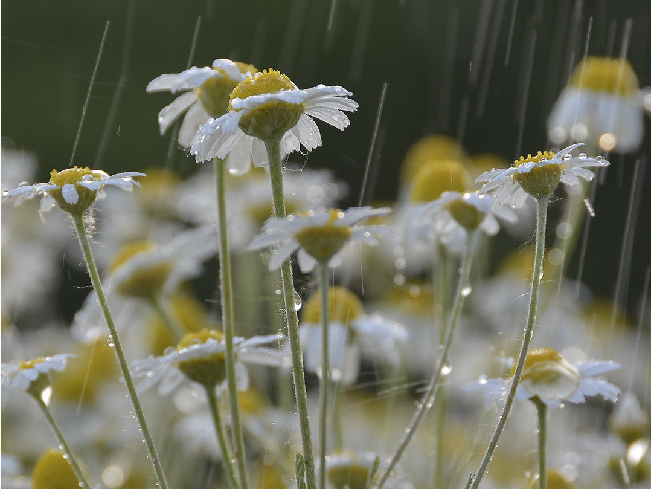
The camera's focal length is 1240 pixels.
Measured in 3D, the distance from the tilted flower head at (272,117) to the green flower stem at (423,401) is 44 millimetres.
The depth of the yellow disc floret at (268,111) is 160 millimetres.
The tilted flower head at (272,117) lies at roughly 161 millimetres from the camera.
Seen from the camera, of the spot at (635,448) and the spot at (222,72) the further one is the spot at (635,448).
From where the picture was taken, the green flower stem at (423,401) is about 172 millimetres away.
Measured point to point, the yellow disc floret at (268,111) and the spot at (222,72) are 17 millimetres apart.
